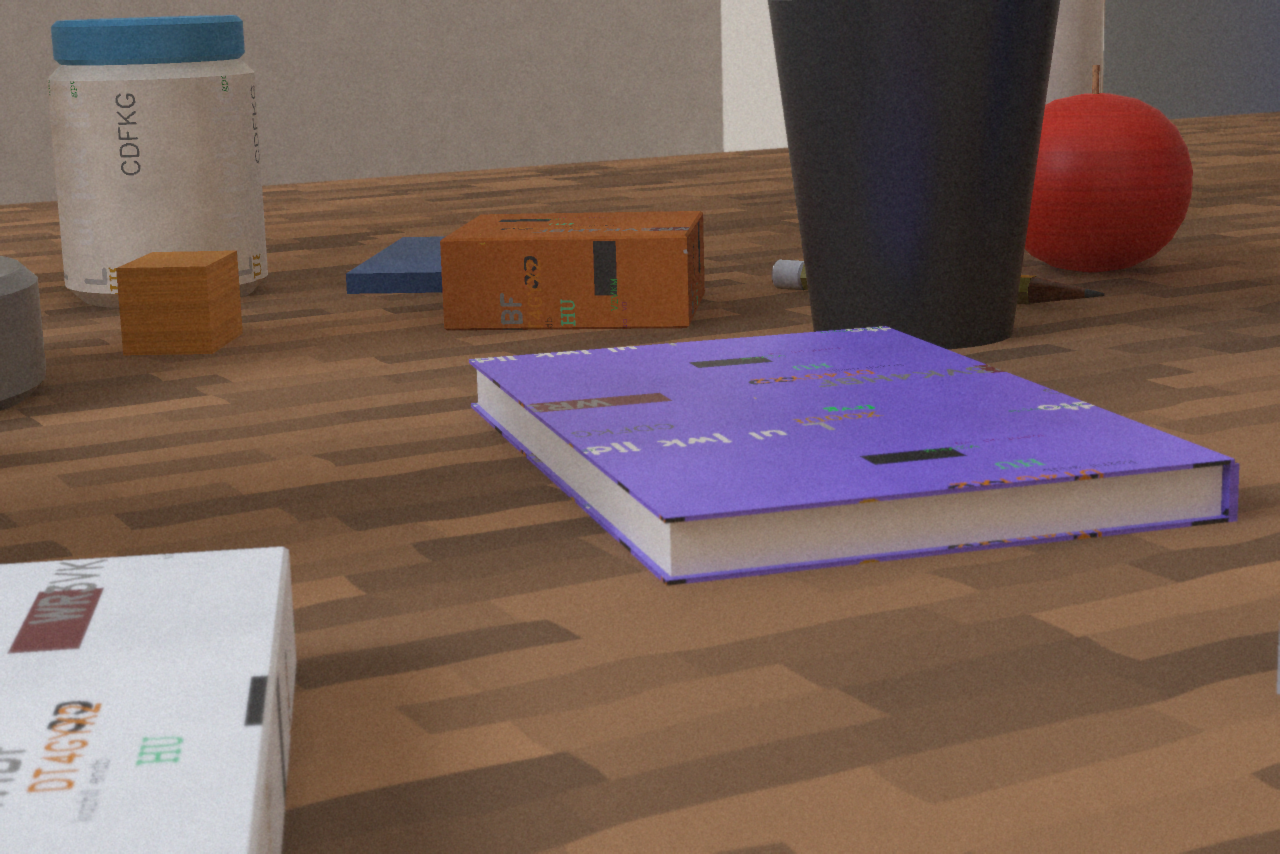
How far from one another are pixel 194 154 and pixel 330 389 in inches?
7.01

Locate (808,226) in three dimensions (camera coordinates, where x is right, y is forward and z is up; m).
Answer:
(0.050, 0.600, 0.059)

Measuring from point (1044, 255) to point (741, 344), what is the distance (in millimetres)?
223

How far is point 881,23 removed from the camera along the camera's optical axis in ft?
1.838

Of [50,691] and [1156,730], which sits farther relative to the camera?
[1156,730]

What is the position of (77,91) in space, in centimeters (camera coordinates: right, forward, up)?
(-19.2, 69.3, 11.4)

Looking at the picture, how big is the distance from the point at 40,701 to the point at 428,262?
19.87 inches

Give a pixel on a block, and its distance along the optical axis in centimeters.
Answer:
[179, 302], 61.4 centimeters

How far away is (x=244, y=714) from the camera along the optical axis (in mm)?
250

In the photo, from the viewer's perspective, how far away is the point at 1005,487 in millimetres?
383

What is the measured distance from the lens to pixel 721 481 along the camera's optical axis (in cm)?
39.0

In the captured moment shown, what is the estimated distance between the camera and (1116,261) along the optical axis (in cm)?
71.4

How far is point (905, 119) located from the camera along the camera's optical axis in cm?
56.7

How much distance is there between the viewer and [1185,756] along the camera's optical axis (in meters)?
0.282

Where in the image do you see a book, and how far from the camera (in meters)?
(835, 453), 0.411 meters

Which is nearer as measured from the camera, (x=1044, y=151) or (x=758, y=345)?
(x=758, y=345)

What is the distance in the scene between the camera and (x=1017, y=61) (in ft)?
1.871

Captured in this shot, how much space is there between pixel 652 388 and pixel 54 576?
0.196 meters

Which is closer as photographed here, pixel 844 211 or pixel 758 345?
pixel 758 345
